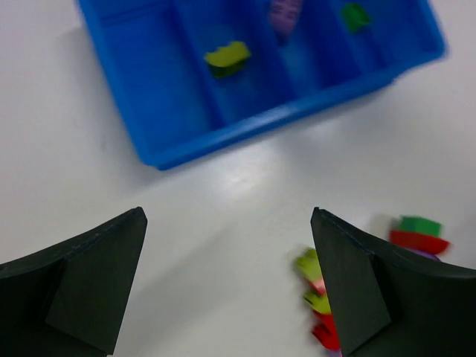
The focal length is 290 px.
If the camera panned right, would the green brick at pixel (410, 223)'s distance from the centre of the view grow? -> no
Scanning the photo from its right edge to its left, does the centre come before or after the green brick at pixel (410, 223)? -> after
